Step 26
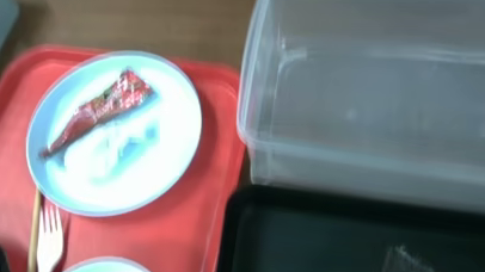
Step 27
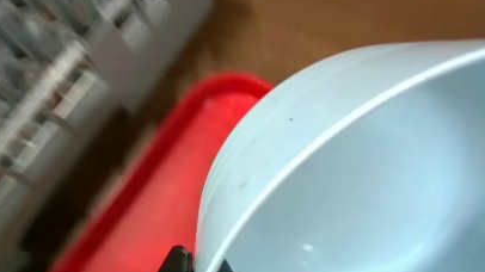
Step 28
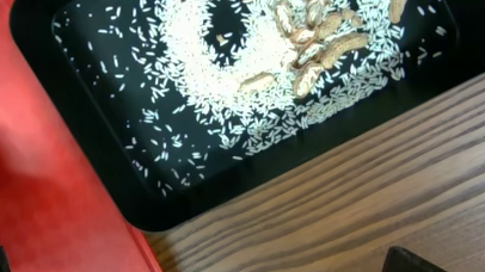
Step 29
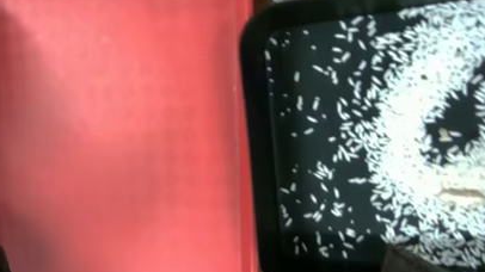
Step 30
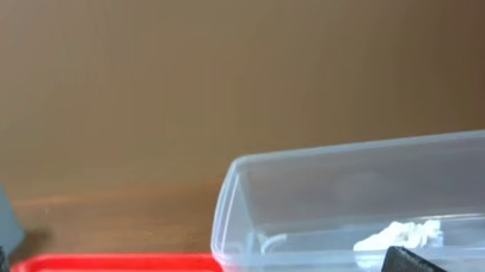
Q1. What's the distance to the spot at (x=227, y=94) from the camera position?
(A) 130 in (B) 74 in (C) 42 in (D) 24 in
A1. D

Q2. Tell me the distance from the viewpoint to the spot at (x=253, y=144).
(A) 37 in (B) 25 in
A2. B

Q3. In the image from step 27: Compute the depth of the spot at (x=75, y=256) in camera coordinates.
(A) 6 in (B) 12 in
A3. B

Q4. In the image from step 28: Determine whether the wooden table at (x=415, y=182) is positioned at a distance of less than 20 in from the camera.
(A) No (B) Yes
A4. B

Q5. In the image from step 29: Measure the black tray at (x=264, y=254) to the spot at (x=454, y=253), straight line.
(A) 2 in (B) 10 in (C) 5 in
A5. C

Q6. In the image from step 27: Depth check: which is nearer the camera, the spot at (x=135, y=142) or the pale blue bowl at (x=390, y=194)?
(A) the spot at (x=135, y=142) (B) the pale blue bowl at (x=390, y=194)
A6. B

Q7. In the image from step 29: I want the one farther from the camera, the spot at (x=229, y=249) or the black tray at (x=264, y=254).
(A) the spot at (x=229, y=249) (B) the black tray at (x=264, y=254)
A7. A

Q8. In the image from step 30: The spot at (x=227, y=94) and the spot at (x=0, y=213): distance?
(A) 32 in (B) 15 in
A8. B

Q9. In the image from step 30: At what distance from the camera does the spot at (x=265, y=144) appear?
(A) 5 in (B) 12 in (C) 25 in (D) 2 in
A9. C

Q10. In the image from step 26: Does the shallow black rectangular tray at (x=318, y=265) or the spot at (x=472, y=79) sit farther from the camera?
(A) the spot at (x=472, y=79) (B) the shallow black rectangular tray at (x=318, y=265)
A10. A

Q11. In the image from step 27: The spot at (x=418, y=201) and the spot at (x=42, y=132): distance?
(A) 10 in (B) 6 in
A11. A

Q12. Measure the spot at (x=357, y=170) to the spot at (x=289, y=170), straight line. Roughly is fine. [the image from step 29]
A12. 2 in

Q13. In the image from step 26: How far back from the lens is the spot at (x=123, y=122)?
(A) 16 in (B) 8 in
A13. A

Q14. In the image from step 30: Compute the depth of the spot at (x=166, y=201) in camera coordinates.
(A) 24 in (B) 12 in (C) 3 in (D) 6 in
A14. A

